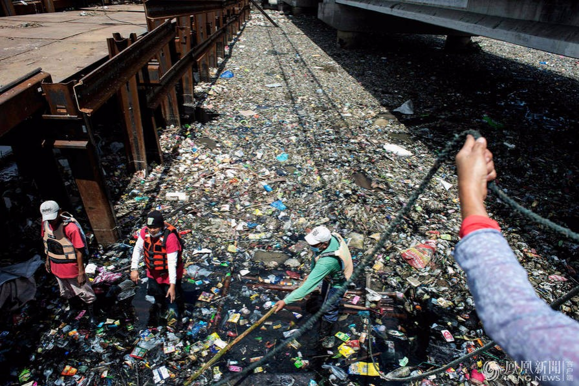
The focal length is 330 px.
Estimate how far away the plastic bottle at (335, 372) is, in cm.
337.3
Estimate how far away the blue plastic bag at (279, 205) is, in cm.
569.1
